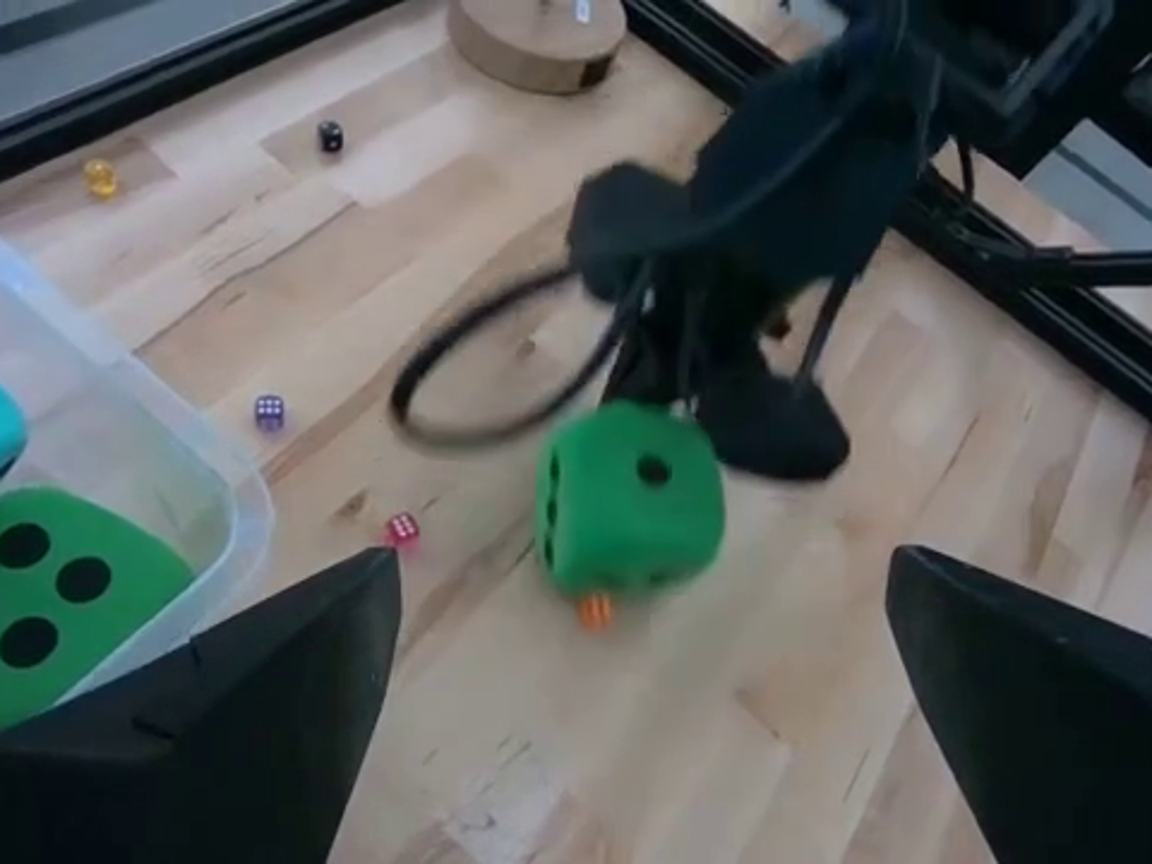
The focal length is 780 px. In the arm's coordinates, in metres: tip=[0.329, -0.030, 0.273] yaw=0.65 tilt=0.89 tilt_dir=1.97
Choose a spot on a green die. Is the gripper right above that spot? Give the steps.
Green die: pixel (49, 577)
Spot straight below the gripper: (423, 777)
Error right in the image ≈ -0.145 m
Error up in the image ≈ 0.054 m
Image right, in the arm's axes = (cos(yaw), sin(yaw)) = (cos(0.65), sin(0.65)) = (0.796, 0.605)
Image up, in the arm's axes = (-sin(yaw), cos(yaw)) = (-0.605, 0.796)
Move = error right × image right + error up × image up = -0.145 × (0.796, 0.605) + 0.054 × (-0.605, 0.796) = (-0.148, -0.045) m
Goal = tip + move = (0.329, -0.030) + (-0.148, -0.045) = (0.181, -0.075) m
Length of the move = √((-0.148)² + (-0.045)²) = 0.155 m
Lined up (within 0.02 m)? 0.155 ≥ 0.02, so no
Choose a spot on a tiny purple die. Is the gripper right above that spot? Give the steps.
Tiny purple die: pixel (267, 406)
Spot straight below the gripper: (423, 777)
Error right in the image ≈ -0.097 m
Error up in the image ≈ 0.174 m
Image right, in the arm's axes = (cos(yaw), sin(yaw)) = (cos(0.65), sin(0.65)) = (0.796, 0.605)
Image up, in the arm's axes = (-sin(yaw), cos(yaw)) = (-0.605, 0.796)
Move = error right × image right + error up × image up = -0.097 × (0.796, 0.605) + 0.174 × (-0.605, 0.796) = (-0.182, 0.080) m
Goal = tip + move = (0.329, -0.030) + (-0.182, 0.080) = (0.147, 0.050) m
Length of the move = √((-0.182)² + 0.080²) = 0.199 m
Lined up (within 0.02 m)? 0.199 ≥ 0.02, so no
